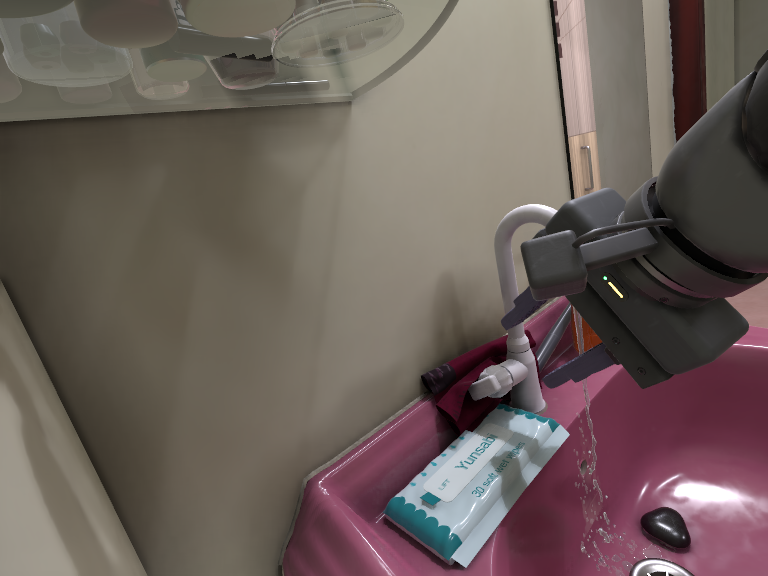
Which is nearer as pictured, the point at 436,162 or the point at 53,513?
the point at 53,513

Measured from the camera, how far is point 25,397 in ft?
0.471

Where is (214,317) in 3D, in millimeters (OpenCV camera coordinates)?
(-116, 20, 265)

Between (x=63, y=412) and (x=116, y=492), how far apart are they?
0.064 m

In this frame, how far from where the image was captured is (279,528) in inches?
11.94

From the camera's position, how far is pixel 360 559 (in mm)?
259

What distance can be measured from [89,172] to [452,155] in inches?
12.42

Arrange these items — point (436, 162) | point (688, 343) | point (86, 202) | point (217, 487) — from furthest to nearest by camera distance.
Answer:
point (436, 162)
point (217, 487)
point (86, 202)
point (688, 343)

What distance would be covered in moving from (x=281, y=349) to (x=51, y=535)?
0.632ft

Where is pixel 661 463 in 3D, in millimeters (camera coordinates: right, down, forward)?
(342, 216, 477)

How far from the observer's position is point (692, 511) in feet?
1.418

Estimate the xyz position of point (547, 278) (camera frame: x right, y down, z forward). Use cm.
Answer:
(7.1, -0.4, 16.8)

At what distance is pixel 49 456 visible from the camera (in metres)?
0.140

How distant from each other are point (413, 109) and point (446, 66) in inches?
2.82

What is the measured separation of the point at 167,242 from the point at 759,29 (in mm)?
6581

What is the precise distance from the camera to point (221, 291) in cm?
26.7

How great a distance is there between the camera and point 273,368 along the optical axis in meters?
0.294

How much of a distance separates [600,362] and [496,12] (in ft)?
1.356

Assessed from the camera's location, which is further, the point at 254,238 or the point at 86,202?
the point at 254,238

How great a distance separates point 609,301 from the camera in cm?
22.4

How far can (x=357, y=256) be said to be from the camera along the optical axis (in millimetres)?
338

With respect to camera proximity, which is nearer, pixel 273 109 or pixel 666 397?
pixel 273 109

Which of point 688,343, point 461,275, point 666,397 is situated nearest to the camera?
point 688,343
